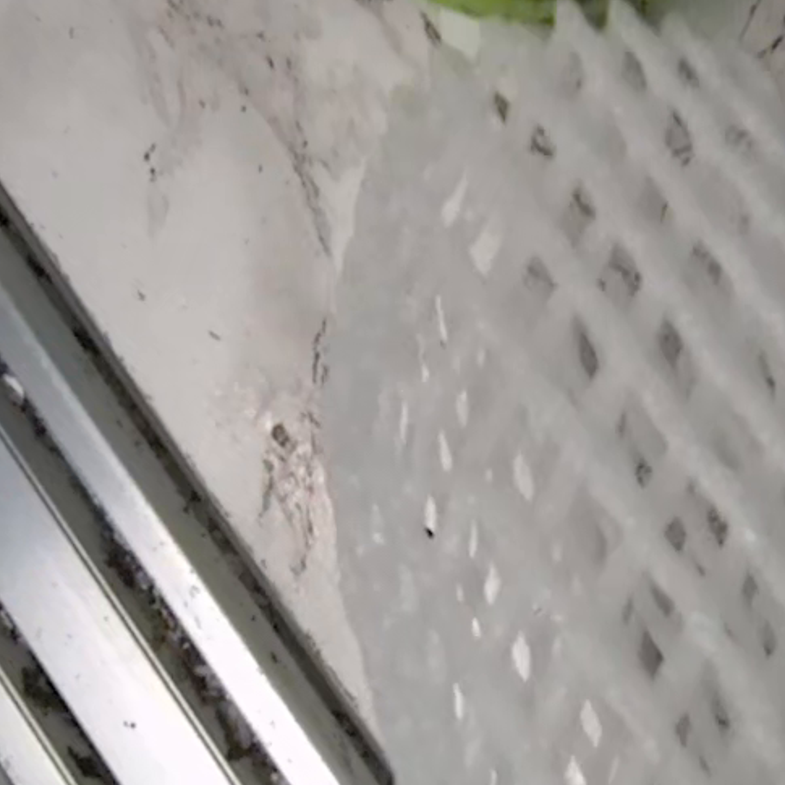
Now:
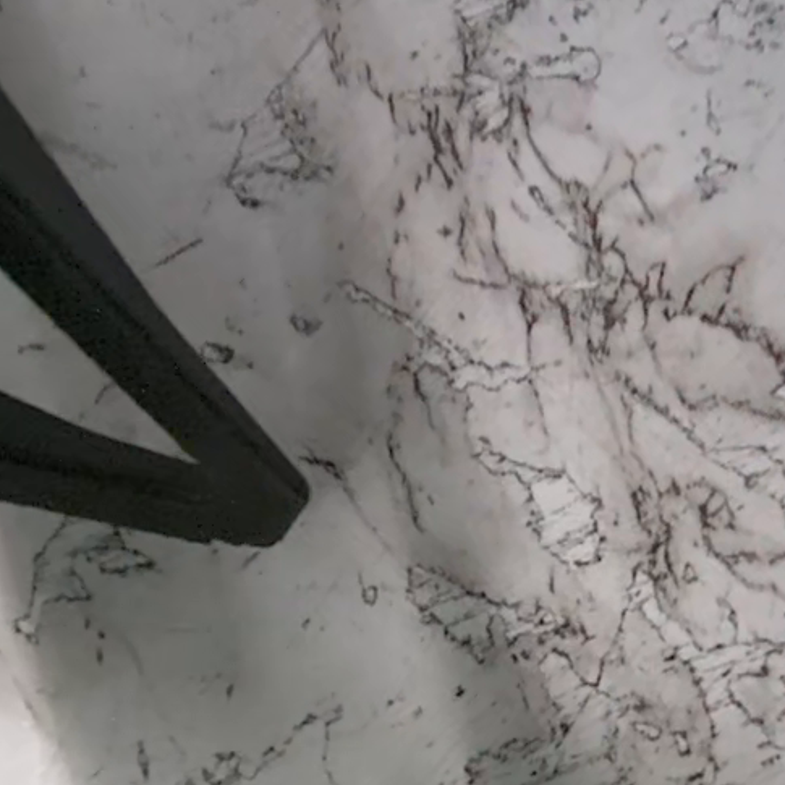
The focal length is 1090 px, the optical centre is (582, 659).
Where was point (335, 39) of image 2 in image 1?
out of view
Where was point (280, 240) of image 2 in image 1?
out of view
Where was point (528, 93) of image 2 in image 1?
out of view
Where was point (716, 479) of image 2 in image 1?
out of view
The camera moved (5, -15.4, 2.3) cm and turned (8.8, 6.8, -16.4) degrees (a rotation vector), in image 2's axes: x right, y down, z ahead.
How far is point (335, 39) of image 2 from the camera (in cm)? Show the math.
Same point in image 1: out of view, so can't triangulate
Depth ≈ 20.0 cm
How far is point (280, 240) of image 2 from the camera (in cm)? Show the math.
Same point in image 1: out of view, so can't triangulate
Depth ≈ 19.6 cm
